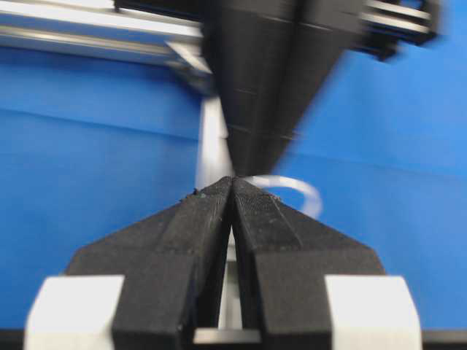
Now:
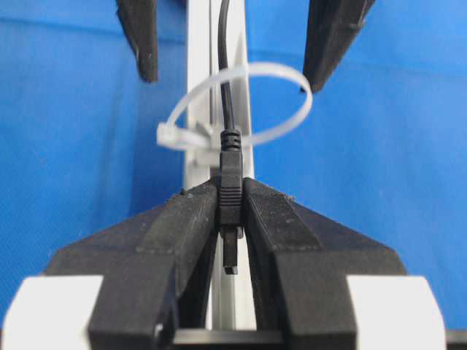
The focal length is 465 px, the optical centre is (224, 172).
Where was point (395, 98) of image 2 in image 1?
[390, 196]
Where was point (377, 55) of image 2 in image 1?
[374, 156]
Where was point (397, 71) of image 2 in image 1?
[392, 171]
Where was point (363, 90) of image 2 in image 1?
[361, 189]
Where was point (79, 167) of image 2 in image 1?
hidden
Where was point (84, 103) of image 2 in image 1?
[112, 196]
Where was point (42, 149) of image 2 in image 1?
[73, 239]
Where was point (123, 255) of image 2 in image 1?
on the gripper
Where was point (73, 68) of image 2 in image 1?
[103, 164]
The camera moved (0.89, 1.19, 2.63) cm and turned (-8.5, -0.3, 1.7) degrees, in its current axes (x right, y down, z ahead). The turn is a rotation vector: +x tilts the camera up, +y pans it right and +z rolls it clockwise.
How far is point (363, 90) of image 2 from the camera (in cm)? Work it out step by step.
Match in image 1: (361, 189)
Lens distortion: small
With the camera's turn undone = (361, 189) rotated by (8.5, 0.3, -1.7) degrees = (364, 116)
Disparity in y = 116 - 90 = 26 px
Pixels from centre = 116 - 172 = -56 px
Depth = (focal length * move down - pixels from centre * move ahead) / disparity = (465 * 1.19 - (-56) * 2.63) / 26 = (553.35 - (-147.28)) / 26 = 700.63 / 26 = 26.9 cm
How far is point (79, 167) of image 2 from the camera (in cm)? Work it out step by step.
Match in image 1: hidden, so can't triangulate
Depth: about 21.4 cm
